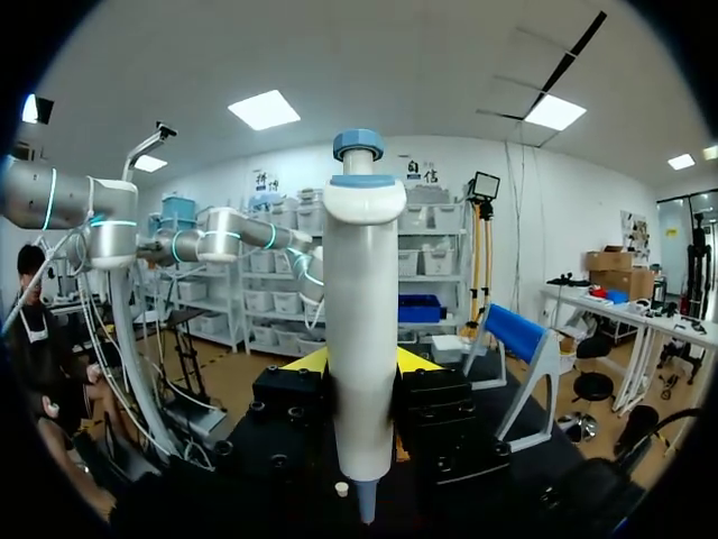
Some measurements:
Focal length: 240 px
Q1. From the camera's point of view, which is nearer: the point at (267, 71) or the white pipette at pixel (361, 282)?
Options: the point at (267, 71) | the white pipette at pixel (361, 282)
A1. the white pipette at pixel (361, 282)

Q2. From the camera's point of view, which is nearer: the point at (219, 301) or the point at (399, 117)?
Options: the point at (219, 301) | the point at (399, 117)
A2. the point at (399, 117)

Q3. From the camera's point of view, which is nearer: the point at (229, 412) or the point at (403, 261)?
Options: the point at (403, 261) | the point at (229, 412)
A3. the point at (229, 412)

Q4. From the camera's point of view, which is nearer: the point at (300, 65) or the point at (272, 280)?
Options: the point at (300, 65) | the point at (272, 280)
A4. the point at (300, 65)

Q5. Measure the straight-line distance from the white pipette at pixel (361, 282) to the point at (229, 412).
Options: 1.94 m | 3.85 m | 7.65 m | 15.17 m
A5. 1.94 m

